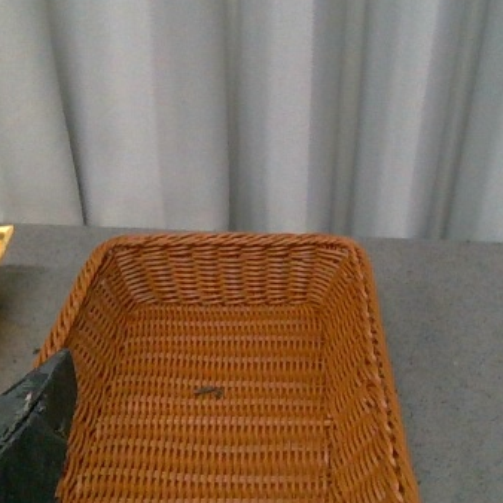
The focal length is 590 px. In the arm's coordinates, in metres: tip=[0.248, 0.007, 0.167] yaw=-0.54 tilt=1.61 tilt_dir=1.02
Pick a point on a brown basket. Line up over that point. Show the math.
Brown basket: at (237, 451)
Going straight down, the gripper lands: below the image
Error right in the image ≈ -0.029 m
Error up in the image ≈ 0.212 m
Image right, in the arm's axes = (cos(yaw), sin(yaw)) = (cos(-0.54), sin(-0.54)) = (0.858, -0.514)
Image up, in the arm's axes = (-sin(yaw), cos(yaw)) = (0.514, 0.858)
Move = error right × image right + error up × image up = -0.029 × (0.858, -0.514) + 0.212 × (0.514, 0.858) = (0.084, 0.197) m
New position = tip + move = (0.248, 0.007) + (0.084, 0.197) = (0.332, 0.204) m
Distance to move = √(0.084² + 0.197²) = 0.214 m
Lined up before moving (within 0.02 m)? 0.214 ≥ 0.02, so no
